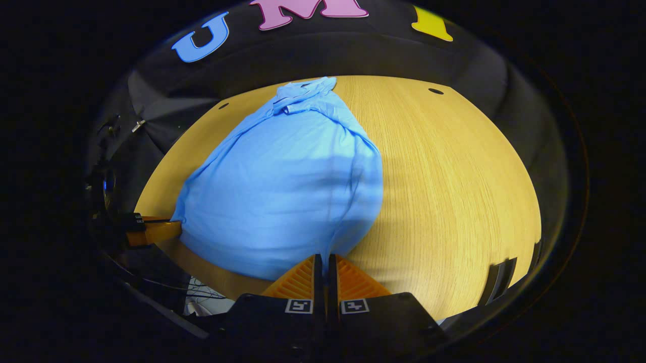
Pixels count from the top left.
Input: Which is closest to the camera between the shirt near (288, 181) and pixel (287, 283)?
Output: Pixel (287, 283).
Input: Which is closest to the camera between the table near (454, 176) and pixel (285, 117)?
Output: The table near (454, 176).
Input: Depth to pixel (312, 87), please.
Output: Approx. 400 mm.
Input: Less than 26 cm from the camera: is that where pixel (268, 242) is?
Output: Yes.
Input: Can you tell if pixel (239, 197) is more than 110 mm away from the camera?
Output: Yes.
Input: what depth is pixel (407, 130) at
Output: Approx. 238 mm.
